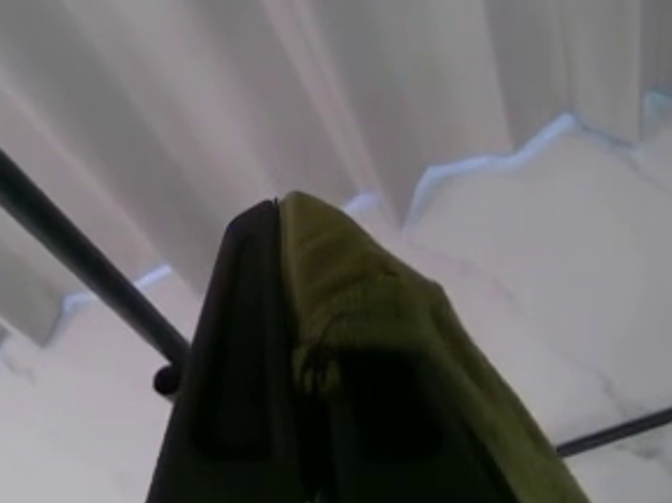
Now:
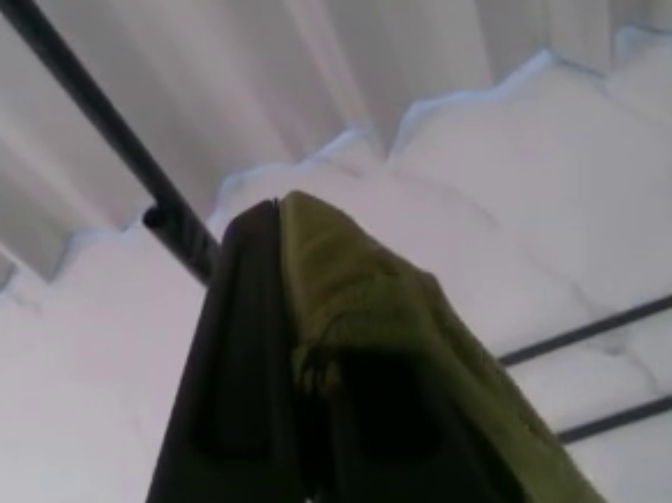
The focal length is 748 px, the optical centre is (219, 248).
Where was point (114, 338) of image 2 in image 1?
[110, 412]
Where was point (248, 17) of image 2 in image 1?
[257, 85]
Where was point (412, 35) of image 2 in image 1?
[429, 103]
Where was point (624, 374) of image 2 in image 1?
[660, 482]
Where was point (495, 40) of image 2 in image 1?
[516, 108]
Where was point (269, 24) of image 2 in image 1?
[278, 92]
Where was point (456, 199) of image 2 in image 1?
[474, 276]
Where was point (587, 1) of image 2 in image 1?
[617, 72]
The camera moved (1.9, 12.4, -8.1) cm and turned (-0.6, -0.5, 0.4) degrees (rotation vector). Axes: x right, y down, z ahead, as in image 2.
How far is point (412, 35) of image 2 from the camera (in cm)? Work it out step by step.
In image 1: (429, 103)
Lens distortion: small
Corrected for the turn = (429, 103) rotated by (0.6, 0.5, -0.4) degrees = (435, 93)
Parallax in y = 93 - 35 = 58 px
Pixels from centre = 93 - 248 = -155 px
Depth = (focal length · move down - pixels from centre · move ahead) / parallax = (748 · 12.4 - (-155) · (-8.1)) / 58 = (9275.2 - 1255.5) / 58 = 8019.7 / 58 = 138.3 cm
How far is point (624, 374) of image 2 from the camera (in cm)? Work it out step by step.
In image 1: (660, 482)
Lens distortion: small
Corrected for the turn = (660, 482) rotated by (0.6, 0.5, -0.4) degrees = (669, 472)
Parallax in y = 472 - 374 = 98 px
Pixels from centre = 472 - 248 = 224 px
Depth = (focal length · move down - pixels from centre · move ahead) / parallax = (748 · 12.4 - 224 · (-8.1)) / 98 = (9275.2 - (-1814.4)) / 98 = 11089.6 / 98 = 113.2 cm
